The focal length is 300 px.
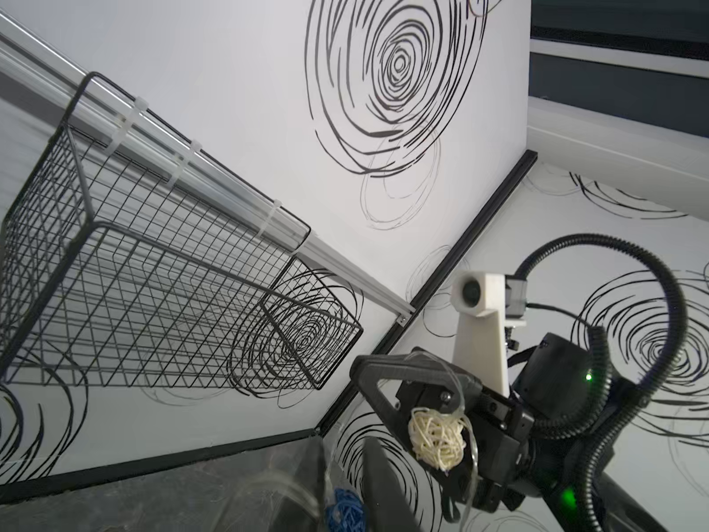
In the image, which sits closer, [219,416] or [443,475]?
[443,475]

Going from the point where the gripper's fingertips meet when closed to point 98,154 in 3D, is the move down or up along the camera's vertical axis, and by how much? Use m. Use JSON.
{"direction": "up", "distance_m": 0.135}

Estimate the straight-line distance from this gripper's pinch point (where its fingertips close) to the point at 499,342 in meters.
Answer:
0.165

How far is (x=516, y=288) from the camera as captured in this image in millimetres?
226

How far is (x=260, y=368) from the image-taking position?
573mm

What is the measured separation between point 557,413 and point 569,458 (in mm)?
41

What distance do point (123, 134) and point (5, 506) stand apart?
41.5cm

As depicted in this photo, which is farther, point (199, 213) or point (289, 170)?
point (289, 170)

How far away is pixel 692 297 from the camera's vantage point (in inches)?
24.37

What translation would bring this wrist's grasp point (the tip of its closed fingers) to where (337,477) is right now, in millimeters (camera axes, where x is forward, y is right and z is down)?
(638, -39, 441)

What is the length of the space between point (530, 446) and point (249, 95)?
394 millimetres

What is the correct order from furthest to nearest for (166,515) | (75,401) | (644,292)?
(644,292), (166,515), (75,401)

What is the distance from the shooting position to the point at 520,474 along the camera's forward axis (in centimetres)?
23.0

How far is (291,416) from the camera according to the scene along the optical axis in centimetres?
74.3

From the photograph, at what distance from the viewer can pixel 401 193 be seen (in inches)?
22.27

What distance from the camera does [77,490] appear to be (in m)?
0.362

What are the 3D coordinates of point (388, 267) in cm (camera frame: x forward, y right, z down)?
(68.5, 7.7, 0.5)

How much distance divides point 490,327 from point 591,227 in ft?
2.295

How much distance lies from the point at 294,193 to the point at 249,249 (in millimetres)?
95

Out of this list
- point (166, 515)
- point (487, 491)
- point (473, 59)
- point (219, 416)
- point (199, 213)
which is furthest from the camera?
point (219, 416)

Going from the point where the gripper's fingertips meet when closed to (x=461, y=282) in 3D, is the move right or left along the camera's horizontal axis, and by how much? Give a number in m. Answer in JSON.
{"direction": "right", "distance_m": 0.087}

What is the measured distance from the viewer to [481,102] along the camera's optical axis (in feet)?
1.887

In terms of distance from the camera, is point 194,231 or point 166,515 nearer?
point 194,231

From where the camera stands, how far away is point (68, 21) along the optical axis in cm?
20.7

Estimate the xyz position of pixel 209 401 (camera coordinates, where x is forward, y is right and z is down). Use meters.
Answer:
(0.521, -0.262, 0.229)

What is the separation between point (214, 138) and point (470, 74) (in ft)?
1.426

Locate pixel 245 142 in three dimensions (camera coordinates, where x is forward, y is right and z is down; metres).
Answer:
(0.332, -0.124, -0.130)
